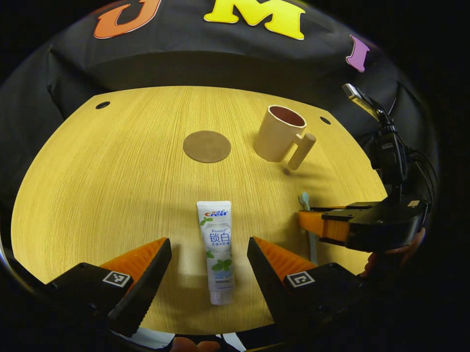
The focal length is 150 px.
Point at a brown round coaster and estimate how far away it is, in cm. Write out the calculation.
Position in the image: (206, 143)
Edge pixels: (183, 146), (230, 146)
Apparent size = 230 - 183 = 47 px
Real size: about 8.3 cm
Depth = focal length * real size / apparent size = 150 * 8.3 / 47 = 26.5 cm
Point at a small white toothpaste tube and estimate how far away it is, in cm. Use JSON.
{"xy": [215, 210], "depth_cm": 18.1}
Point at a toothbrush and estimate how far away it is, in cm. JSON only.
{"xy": [304, 198], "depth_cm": 21.2}
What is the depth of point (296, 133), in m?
0.20
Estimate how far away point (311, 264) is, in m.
0.08
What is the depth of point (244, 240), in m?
0.17
